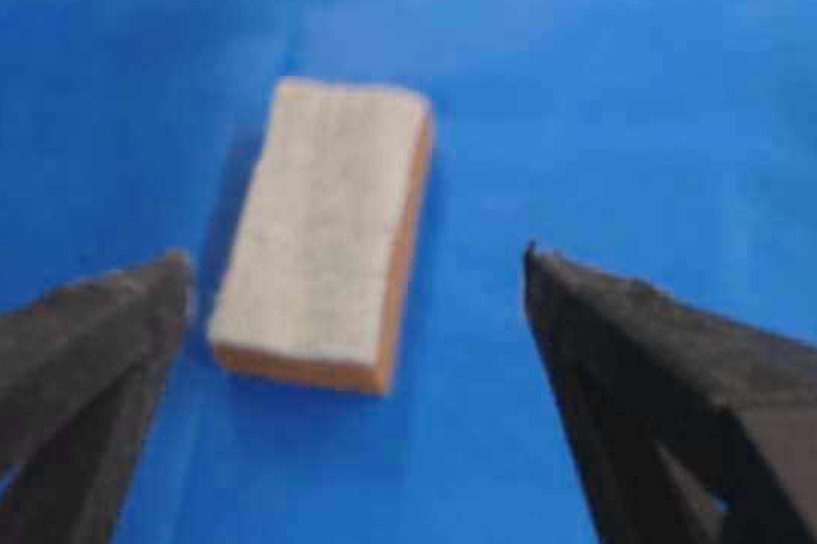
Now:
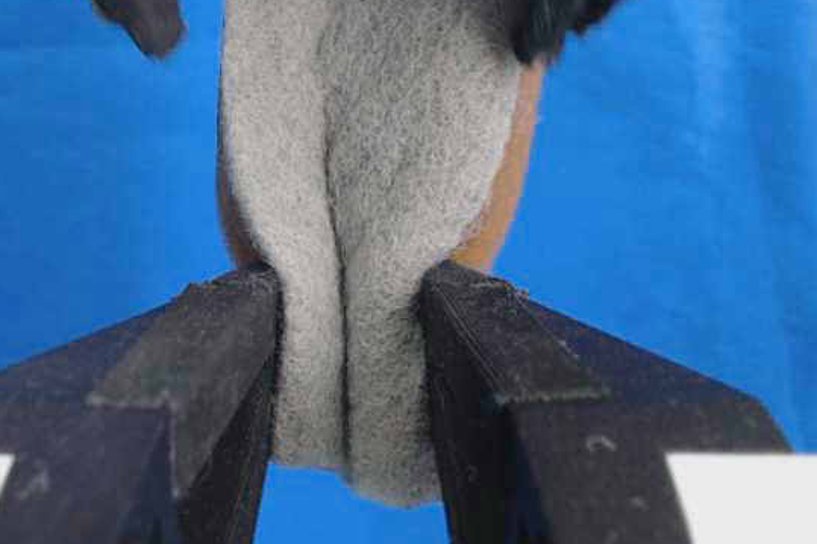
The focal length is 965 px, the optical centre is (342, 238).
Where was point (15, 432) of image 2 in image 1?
on the gripper
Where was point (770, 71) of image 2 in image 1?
out of view
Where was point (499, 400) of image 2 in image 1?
on the gripper
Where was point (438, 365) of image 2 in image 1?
on the gripper
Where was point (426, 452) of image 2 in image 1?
moved
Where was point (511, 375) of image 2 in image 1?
on the gripper
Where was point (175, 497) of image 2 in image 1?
on the gripper
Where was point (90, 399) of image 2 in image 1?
on the gripper
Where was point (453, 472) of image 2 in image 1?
on the gripper
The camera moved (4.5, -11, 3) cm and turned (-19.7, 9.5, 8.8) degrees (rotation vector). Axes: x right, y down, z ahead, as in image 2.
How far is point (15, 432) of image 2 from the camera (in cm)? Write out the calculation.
Same point in image 1: it moves with the camera, so can't triangulate
Estimated depth ≈ 8.5 cm
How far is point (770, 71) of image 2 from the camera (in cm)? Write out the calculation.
Same point in image 1: out of view, so can't triangulate
Estimated depth ≈ 27.8 cm
